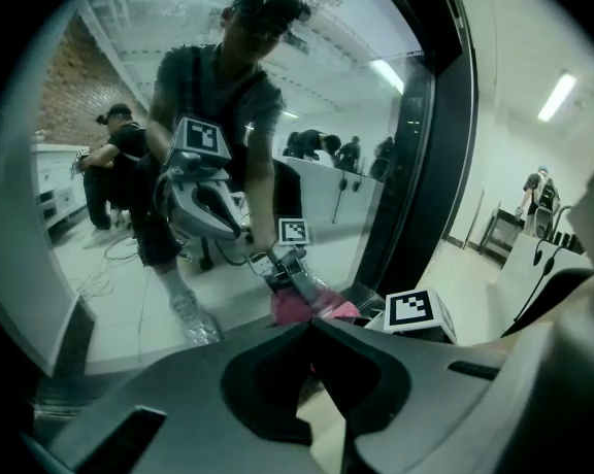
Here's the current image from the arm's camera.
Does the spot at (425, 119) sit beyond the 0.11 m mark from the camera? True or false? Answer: true
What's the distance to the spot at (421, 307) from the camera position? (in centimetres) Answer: 14.0 cm
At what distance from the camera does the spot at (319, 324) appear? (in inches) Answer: 3.6 in
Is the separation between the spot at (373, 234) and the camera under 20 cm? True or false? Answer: false
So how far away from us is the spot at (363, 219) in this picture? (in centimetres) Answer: 160.4 cm
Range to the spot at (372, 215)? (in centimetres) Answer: 42.0 cm
